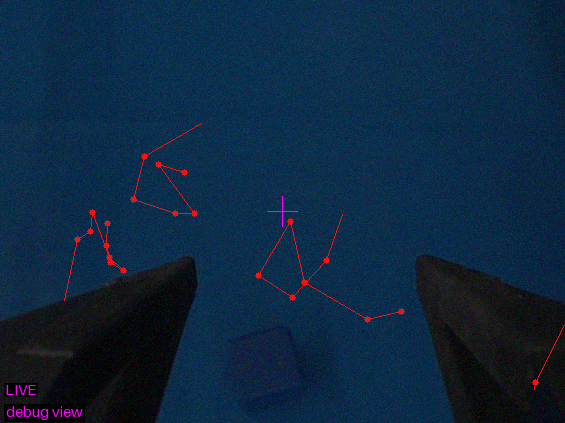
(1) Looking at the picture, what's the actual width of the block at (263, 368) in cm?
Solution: approximately 4.0 centimetres
